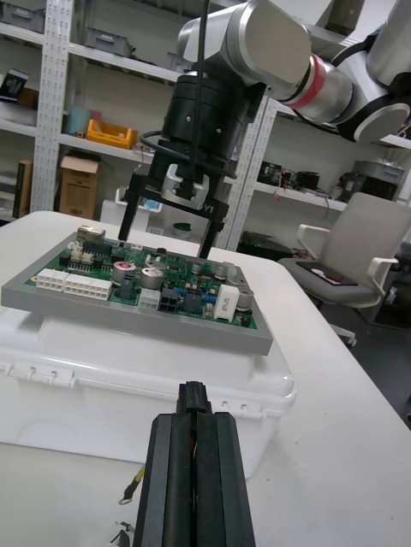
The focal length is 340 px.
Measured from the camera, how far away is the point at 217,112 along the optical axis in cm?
33.5

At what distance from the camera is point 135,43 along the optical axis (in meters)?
2.321

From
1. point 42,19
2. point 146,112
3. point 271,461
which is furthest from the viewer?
point 146,112

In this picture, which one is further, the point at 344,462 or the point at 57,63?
the point at 57,63

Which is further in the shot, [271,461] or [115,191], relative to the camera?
[115,191]

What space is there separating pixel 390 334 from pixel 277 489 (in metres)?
2.566

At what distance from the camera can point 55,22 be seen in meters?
2.005

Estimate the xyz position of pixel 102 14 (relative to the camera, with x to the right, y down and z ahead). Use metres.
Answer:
(-0.679, -1.748, 2.248)

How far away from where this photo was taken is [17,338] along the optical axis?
10.31 inches

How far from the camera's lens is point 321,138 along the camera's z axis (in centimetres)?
273.0

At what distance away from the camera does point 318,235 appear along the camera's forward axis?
85.72 inches

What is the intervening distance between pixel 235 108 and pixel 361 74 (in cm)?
18.9

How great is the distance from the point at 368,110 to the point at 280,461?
1.367 feet

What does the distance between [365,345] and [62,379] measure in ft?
7.553

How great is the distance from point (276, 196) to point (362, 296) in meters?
1.051

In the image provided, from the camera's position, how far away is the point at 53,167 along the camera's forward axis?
230.8 cm

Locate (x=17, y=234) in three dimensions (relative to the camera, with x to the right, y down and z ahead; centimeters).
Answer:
(-41.3, -8.4, 74.5)

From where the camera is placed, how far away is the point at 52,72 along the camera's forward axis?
83.08 inches

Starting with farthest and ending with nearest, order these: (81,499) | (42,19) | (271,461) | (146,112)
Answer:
(146,112) > (42,19) > (271,461) > (81,499)

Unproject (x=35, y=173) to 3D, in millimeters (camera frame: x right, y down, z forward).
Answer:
(-1156, -689, 2309)

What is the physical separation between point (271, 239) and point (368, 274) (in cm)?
115.8

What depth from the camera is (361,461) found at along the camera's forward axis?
1.211ft

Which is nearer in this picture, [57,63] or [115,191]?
[57,63]
